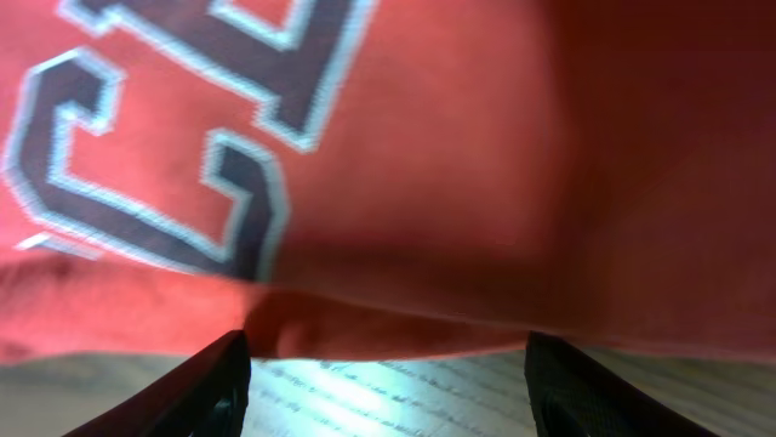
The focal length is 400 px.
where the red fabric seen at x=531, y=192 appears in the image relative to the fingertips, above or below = above
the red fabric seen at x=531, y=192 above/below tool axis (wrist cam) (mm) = 38 up
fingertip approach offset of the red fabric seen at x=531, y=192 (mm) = 14
